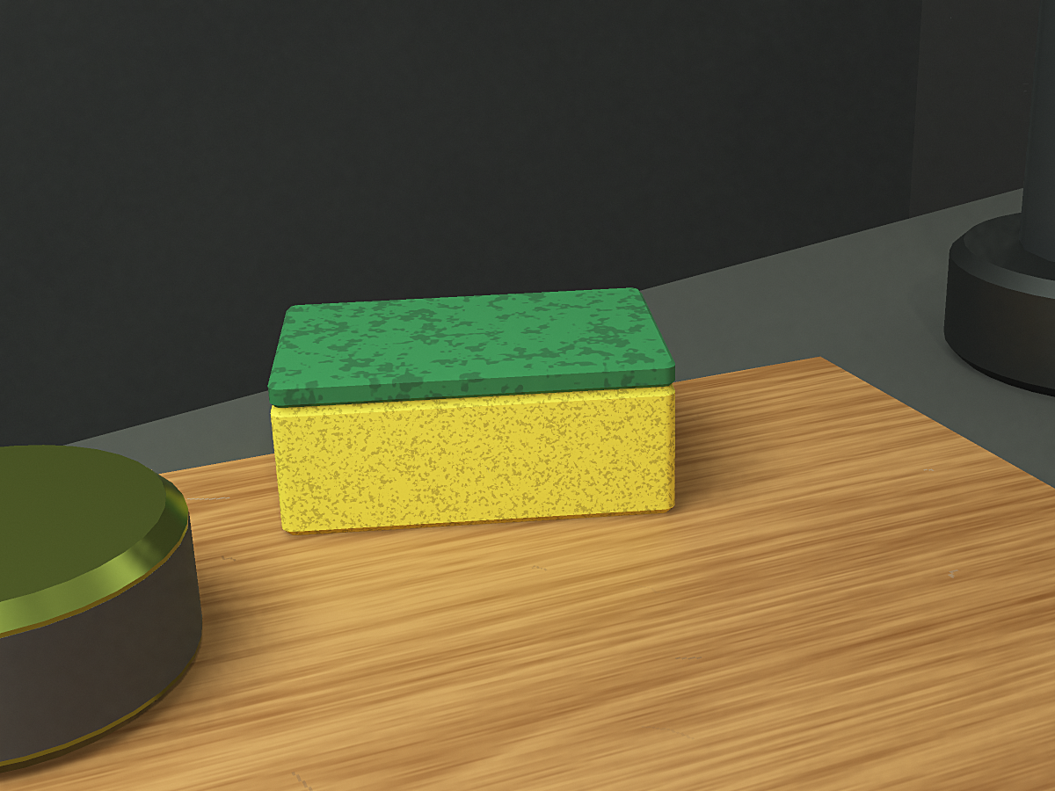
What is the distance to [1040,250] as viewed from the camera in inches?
17.95

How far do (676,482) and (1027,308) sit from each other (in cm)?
12.4

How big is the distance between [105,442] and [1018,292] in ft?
0.878

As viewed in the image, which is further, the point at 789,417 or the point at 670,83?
the point at 670,83

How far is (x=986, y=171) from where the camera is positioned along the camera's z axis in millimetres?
2766

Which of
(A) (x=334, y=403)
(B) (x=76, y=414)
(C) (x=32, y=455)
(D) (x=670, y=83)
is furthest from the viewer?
(D) (x=670, y=83)

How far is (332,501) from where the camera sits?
36.7cm

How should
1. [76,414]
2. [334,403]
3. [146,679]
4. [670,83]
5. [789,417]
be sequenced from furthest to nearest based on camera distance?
[670,83]
[76,414]
[789,417]
[334,403]
[146,679]

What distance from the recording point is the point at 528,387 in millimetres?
360

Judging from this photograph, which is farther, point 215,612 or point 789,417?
point 789,417

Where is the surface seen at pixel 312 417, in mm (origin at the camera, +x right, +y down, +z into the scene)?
(-51, 5, 359)

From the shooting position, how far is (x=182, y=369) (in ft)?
2.603

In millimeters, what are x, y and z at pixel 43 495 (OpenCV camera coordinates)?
(-100, 21, 314)

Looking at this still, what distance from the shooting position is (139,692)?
0.292 m

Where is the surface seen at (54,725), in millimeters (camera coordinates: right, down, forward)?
(-88, 61, 280)

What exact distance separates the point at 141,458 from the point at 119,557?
141 millimetres

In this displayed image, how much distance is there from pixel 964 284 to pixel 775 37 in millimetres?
564

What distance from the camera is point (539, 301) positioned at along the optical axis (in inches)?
16.10

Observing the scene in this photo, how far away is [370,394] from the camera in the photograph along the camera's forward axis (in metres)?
0.357

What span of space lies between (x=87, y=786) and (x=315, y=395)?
11.1cm

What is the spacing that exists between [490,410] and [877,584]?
98mm

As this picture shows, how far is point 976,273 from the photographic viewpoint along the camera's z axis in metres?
0.454

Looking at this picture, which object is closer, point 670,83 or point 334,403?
point 334,403
